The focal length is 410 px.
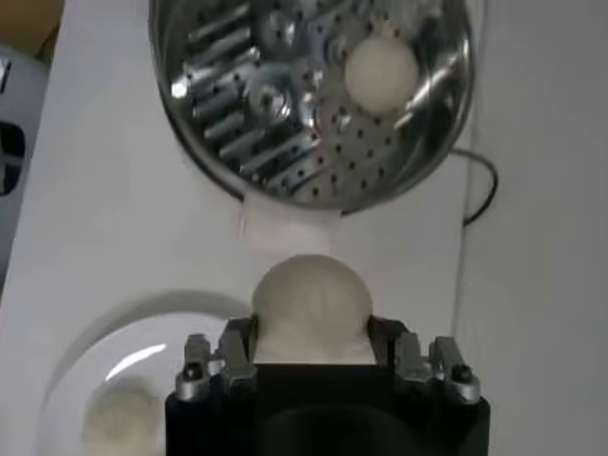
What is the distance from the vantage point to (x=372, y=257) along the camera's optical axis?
1.887ft

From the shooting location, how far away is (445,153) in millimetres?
373

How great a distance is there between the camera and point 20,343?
1.531 ft

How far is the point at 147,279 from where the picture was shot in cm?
50.5

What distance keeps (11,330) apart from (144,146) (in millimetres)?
266

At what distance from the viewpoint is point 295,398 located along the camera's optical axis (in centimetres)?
14.4

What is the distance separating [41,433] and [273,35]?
49.8 centimetres

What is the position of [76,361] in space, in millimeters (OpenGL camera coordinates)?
(-272, -159, -479)

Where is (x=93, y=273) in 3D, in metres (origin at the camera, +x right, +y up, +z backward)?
(-0.257, -0.055, -0.492)

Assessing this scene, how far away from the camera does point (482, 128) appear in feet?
2.06

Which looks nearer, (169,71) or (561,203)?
(169,71)

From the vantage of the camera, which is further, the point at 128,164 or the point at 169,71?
the point at 128,164

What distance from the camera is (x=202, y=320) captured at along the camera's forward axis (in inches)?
19.63

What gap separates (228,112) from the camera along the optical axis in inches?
15.59

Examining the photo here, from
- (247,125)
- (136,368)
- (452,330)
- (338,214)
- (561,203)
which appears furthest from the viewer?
(561,203)

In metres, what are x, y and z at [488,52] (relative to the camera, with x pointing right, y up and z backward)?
(0.285, 0.271, -0.641)

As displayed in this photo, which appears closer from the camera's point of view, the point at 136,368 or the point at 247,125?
the point at 247,125

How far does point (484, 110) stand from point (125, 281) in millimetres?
568

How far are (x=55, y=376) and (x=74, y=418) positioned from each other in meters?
0.06

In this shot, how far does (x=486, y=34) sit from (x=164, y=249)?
581mm

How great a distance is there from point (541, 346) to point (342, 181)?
1.424ft

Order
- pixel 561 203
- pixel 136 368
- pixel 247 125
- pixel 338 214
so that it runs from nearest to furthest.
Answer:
pixel 338 214 → pixel 247 125 → pixel 136 368 → pixel 561 203

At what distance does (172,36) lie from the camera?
0.38 m
